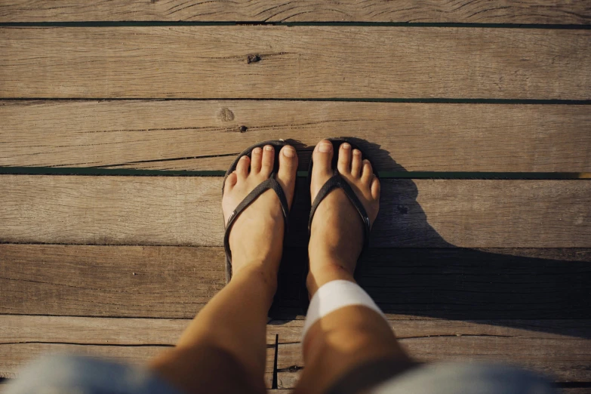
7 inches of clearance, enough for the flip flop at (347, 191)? yes
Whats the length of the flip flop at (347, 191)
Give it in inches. 10.1 inches
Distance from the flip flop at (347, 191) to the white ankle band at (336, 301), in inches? 7.4 inches
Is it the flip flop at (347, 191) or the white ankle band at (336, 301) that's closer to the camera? the white ankle band
